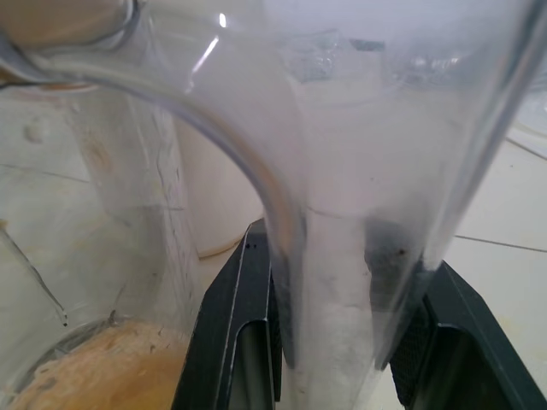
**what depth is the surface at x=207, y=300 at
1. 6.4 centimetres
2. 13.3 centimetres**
1

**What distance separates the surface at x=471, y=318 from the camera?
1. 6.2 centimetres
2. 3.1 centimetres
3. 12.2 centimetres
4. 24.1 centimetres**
1

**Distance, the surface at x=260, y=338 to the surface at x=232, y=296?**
0.9 centimetres.

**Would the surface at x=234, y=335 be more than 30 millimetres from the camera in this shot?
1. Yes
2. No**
1

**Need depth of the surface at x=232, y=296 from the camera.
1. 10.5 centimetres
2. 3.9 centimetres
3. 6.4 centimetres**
3

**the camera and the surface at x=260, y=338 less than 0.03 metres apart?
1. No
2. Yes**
1

